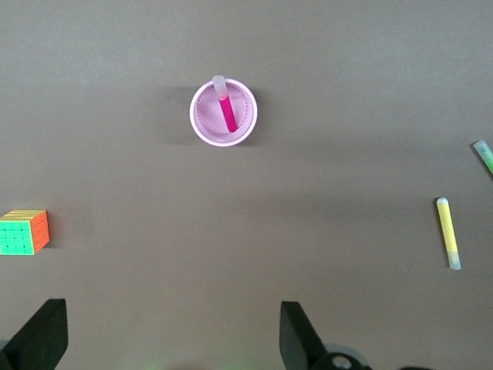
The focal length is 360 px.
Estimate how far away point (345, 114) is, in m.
0.566
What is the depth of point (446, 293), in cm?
63.0
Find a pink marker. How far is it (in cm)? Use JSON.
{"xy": [219, 83], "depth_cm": 46.5}
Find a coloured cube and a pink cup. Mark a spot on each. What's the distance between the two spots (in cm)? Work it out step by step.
Coloured cube: at (21, 230), depth: about 58.1 cm
Pink cup: at (207, 118), depth: about 57.5 cm
Difference in the image plane: about 34.7 cm
Depth difference = 58.1 - 57.5 = 0.6 cm
Total distance = sqrt(difference in the image plane^2 + depth difference^2) = sqrt(34.7^2 + 0.6^2) = 34.7 cm
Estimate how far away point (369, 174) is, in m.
0.587
